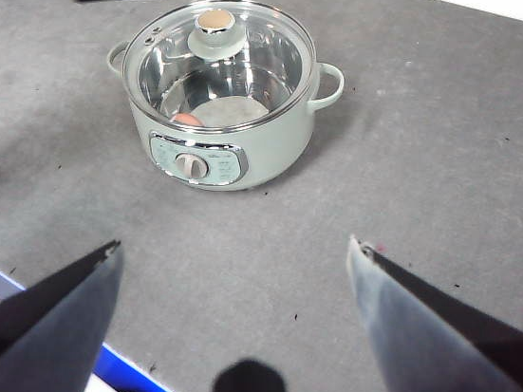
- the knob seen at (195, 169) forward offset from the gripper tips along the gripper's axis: 13.8 inches
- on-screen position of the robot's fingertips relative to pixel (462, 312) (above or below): above
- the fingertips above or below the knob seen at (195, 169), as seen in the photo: below
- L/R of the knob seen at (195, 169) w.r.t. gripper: left
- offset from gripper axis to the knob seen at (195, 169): left 2.2 inches; down 4.3 inches
